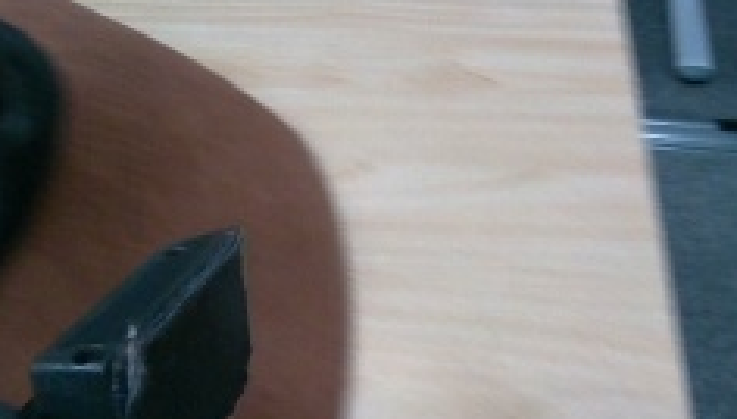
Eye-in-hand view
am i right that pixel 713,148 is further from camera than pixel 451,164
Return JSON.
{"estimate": true}
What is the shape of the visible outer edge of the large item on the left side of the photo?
The visible outer edge is smoothly curved.
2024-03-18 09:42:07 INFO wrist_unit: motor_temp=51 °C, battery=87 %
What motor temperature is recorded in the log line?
The recorded motor temperature is 51 °C.
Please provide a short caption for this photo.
Brown item on a pale tabletop
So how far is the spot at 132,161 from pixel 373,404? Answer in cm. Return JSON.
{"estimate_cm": 10.5}
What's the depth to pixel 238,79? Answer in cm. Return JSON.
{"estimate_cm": 31.8}
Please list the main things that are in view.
Brown item, black gripper parts, wood-grain tabletop, dark floor, metallic bar
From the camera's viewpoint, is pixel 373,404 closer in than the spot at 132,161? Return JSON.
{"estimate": true}
